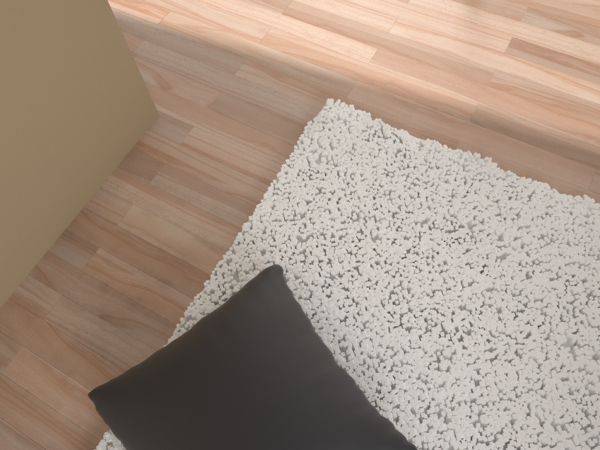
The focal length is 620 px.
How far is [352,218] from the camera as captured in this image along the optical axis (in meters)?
1.89

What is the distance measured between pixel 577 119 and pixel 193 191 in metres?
1.28

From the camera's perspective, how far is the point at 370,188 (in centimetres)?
192

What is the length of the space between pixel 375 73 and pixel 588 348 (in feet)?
3.63

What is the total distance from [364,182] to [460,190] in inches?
11.5

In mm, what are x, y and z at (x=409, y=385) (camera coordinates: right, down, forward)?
(282, 408, 1650)

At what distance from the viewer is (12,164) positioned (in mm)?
1660

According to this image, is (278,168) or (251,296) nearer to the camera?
(251,296)

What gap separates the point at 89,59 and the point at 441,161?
110 cm

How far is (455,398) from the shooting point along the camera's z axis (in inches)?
63.9

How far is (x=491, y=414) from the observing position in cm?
160

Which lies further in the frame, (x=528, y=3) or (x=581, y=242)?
(x=528, y=3)

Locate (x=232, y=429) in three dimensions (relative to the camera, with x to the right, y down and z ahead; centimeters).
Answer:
(-15, 46, 146)

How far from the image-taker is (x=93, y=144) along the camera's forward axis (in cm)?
192

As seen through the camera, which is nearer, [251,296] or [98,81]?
[251,296]

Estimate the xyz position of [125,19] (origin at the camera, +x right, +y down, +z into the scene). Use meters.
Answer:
(-0.69, -0.81, 2.40)

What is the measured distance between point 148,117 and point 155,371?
3.01 feet

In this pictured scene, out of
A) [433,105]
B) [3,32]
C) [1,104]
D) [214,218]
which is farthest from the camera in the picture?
[433,105]

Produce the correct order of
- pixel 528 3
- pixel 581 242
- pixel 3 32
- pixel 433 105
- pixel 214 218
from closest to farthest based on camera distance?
pixel 3 32, pixel 581 242, pixel 214 218, pixel 433 105, pixel 528 3

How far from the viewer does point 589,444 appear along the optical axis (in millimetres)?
1547

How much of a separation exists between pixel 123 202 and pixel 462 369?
44.9 inches

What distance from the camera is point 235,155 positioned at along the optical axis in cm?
206

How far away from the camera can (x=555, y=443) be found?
1.56 m
